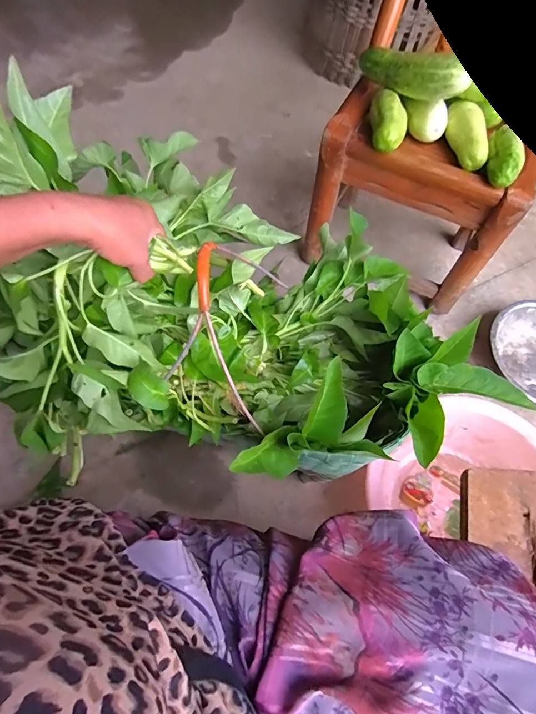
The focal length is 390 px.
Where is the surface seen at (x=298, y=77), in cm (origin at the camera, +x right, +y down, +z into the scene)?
(11.4, -102.7, 152.1)

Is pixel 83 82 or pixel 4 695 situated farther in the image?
pixel 83 82

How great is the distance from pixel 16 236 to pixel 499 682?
0.503 metres

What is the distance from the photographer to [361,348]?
1.981 ft

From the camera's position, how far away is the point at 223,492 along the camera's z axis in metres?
0.724

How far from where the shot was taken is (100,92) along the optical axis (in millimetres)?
1384

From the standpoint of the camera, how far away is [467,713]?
27.2 centimetres

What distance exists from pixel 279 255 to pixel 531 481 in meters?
0.724

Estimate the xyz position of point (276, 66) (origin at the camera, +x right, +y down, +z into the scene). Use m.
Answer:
(0.033, -1.088, 1.553)

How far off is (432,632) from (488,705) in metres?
0.057

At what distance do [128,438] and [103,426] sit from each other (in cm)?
31.9

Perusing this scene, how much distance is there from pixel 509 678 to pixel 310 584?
159mm

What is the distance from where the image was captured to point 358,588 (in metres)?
0.326

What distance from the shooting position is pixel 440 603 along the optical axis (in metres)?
0.310

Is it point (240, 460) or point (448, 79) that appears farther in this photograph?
point (448, 79)

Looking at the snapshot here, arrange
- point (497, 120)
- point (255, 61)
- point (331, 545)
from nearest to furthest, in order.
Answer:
point (331, 545) < point (497, 120) < point (255, 61)

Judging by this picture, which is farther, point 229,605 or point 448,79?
point 448,79

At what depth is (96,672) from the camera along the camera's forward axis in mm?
152

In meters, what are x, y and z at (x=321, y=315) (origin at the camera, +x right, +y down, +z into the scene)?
(0.088, -0.067, 0.653)

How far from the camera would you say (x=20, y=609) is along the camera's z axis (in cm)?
15.8

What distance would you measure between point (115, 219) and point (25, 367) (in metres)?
0.218

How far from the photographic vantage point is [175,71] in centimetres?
150.2

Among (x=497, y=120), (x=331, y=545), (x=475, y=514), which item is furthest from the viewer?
(x=497, y=120)
